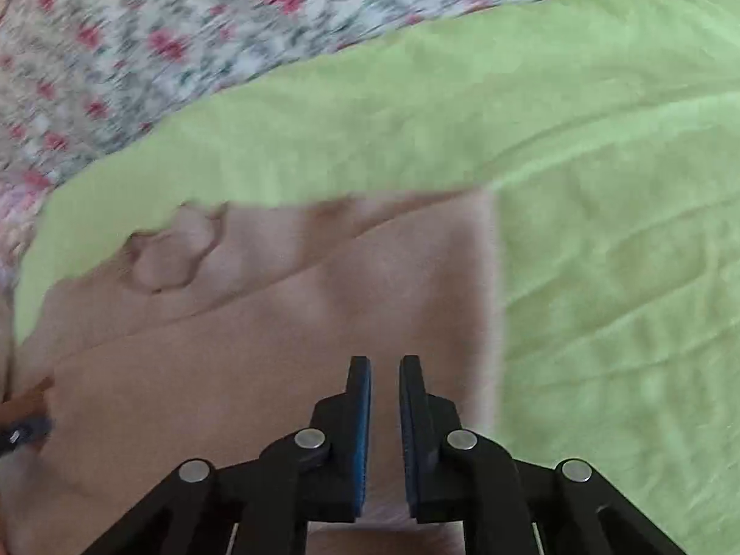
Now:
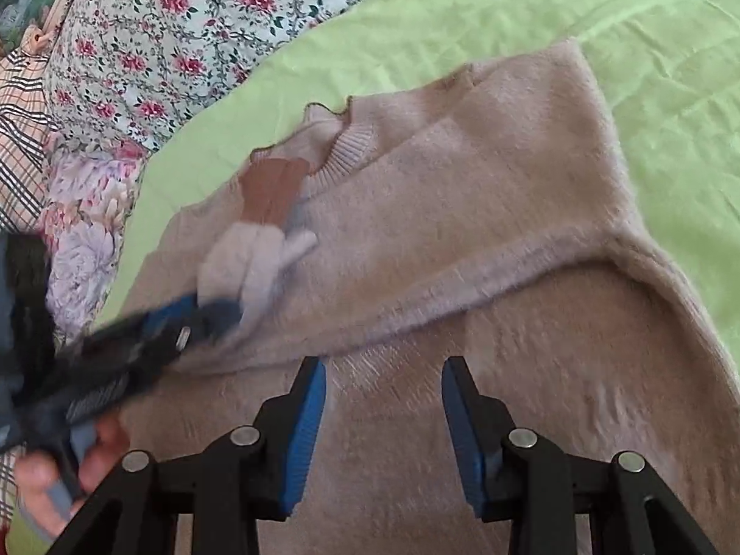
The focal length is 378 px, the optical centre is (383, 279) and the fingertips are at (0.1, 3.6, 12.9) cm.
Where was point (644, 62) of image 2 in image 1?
[572, 233]
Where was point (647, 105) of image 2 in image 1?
[556, 308]
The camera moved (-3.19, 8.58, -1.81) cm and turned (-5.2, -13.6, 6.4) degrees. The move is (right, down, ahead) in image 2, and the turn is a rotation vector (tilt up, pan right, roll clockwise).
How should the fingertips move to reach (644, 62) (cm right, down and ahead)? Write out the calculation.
In image 1: (572, 233)
Lens distortion: too large to triangulate
Estimated depth ~ 16.5 cm
Right of the camera ~ 16.4 cm
Down from the camera ~ -13.6 cm
From the fingertips = (right, down, depth) - fingertips = (16.4, -13.6, 16.5) - (0.1, 3.6, 12.9) = (16.3, -17.2, 3.6) cm
Between the fingers? no
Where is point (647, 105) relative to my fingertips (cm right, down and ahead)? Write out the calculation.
In image 1: (556, 308)
Lens distortion: too large to triangulate
Estimated depth ~ 15.5 cm
Right of the camera ~ 14.6 cm
Down from the camera ~ -9.6 cm
From the fingertips = (right, down, depth) - fingertips = (14.6, -9.6, 15.5) - (0.1, 3.6, 12.9) = (14.5, -13.2, 2.6) cm
Between the fingers? no
